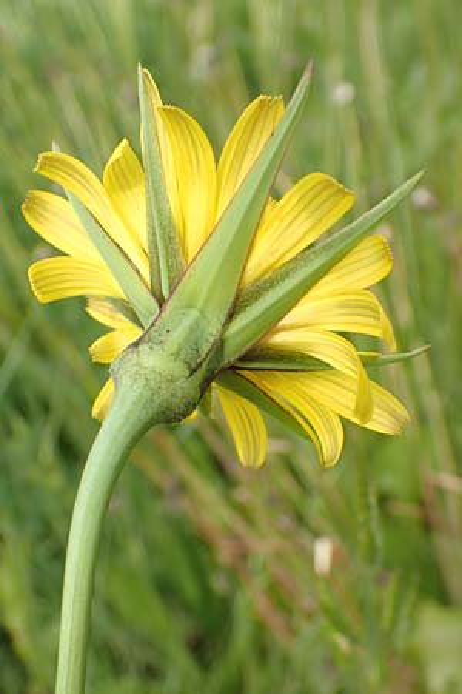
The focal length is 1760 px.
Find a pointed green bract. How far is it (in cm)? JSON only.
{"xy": [234, 233], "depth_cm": 15.8}
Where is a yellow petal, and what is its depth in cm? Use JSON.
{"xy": [191, 178], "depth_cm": 16.7}
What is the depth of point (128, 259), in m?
0.17
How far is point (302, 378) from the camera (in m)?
0.17
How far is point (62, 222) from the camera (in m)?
0.18
